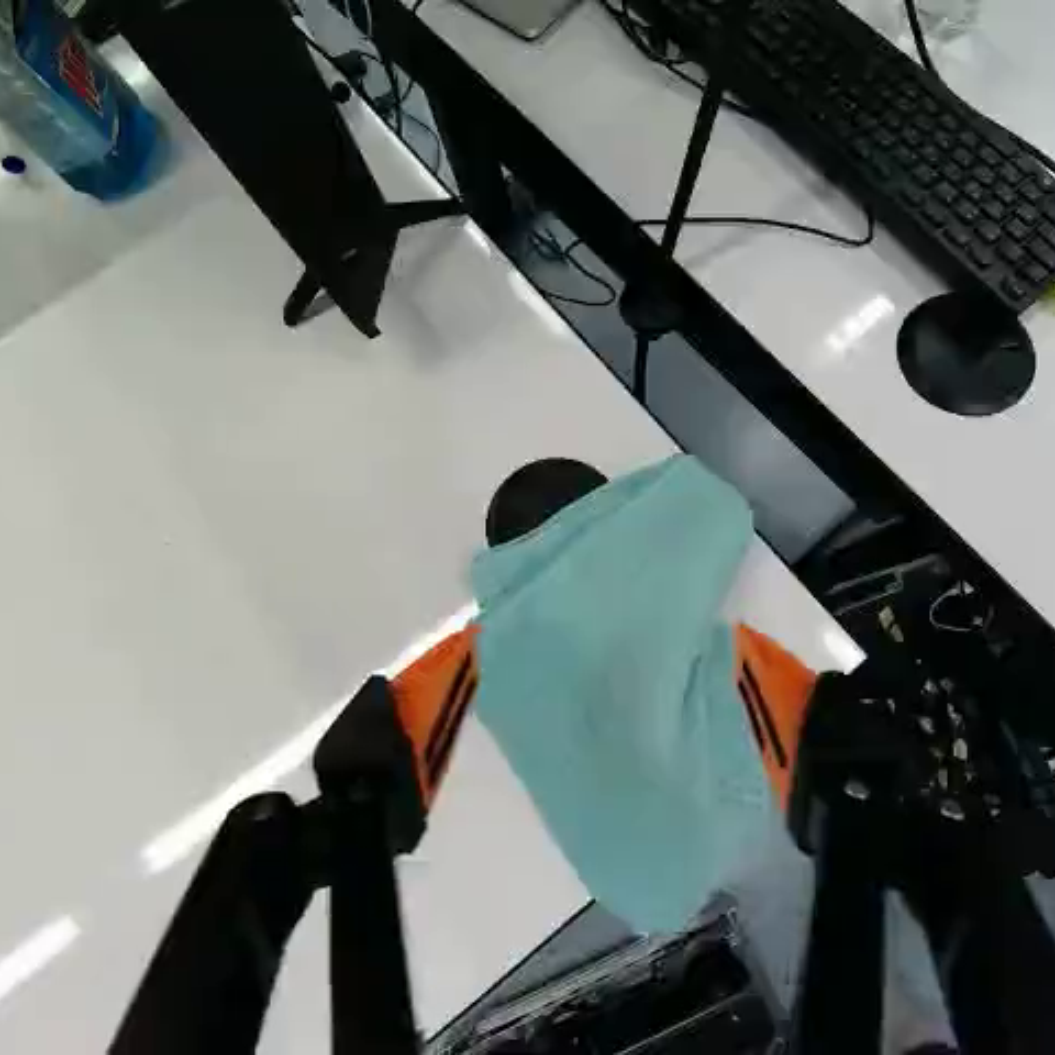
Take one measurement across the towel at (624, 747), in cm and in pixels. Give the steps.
Actual size ≈ 25.6 cm
Edge pixels: (607, 482), (636, 929)
Apparent size = √((636 − 607)² + (929 − 482)²) = 448 px
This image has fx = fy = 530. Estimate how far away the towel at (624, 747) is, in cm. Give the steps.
Depth = focal length × actual size / apparent size = 530 × 25.6 / 448 = 30.3 cm
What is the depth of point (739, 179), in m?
0.382
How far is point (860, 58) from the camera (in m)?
0.376
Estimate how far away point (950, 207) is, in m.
0.344
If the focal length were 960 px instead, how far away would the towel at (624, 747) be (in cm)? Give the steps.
Depth = focal length × actual size / apparent size = 960 × 25.6 / 448 = 54.9 cm
